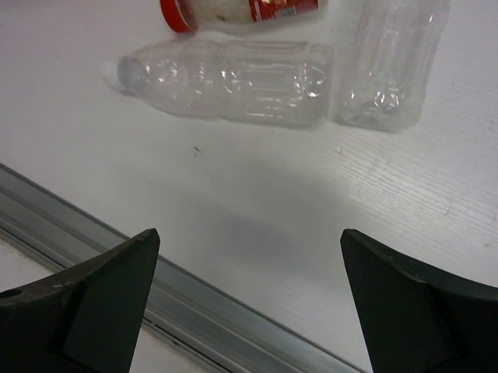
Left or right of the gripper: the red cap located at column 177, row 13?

left

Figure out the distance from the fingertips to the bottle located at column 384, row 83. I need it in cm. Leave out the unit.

20.1

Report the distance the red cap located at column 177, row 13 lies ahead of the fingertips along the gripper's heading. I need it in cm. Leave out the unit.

22.0

